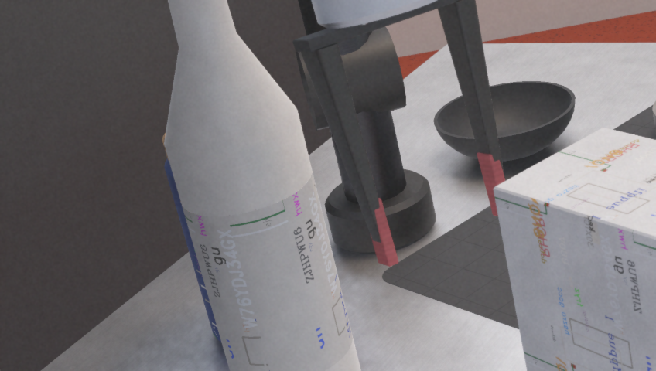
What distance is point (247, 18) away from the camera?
4.548 feet

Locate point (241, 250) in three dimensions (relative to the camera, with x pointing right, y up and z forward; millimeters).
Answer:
(-47, -35, 732)

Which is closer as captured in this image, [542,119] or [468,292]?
[468,292]

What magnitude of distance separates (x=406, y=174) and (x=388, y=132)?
0.06 m

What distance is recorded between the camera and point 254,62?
2.369 ft

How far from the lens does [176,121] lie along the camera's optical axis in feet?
2.37

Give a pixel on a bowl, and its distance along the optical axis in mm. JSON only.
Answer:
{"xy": [512, 117], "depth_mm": 1129}

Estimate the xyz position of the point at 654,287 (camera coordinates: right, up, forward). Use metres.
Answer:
(0.115, -0.036, 0.472)

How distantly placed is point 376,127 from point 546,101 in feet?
0.72

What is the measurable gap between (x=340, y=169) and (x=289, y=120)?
0.26 metres

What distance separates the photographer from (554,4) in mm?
3609

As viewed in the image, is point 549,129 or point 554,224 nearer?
point 554,224

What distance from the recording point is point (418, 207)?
971 mm

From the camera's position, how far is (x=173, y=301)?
980mm

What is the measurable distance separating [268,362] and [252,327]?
0.079ft

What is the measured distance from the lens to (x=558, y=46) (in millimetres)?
1290

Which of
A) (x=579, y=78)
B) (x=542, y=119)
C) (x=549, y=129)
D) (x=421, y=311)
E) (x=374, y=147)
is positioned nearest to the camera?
(x=421, y=311)

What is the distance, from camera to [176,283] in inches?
39.59
